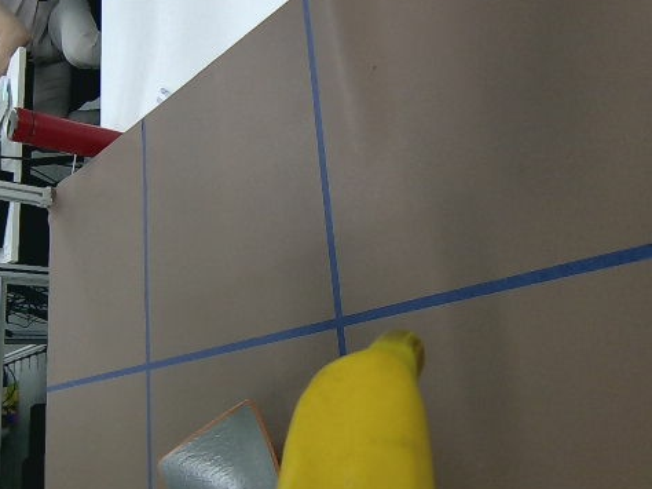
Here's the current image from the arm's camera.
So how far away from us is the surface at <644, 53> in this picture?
45.8cm.
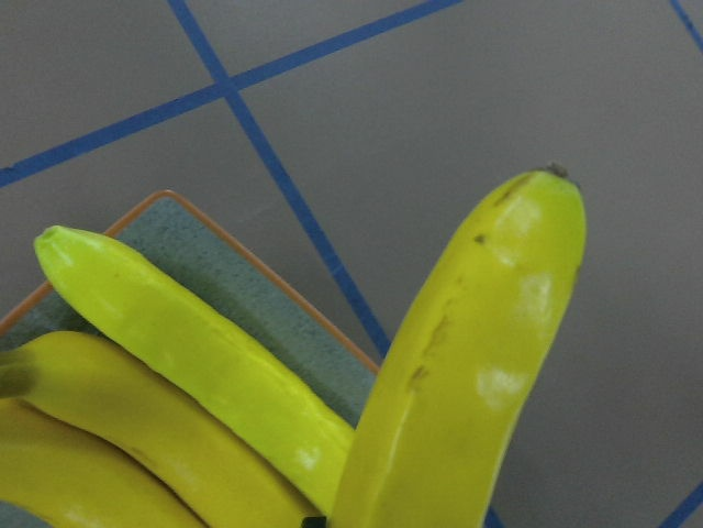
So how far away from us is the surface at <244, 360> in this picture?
22.8cm.
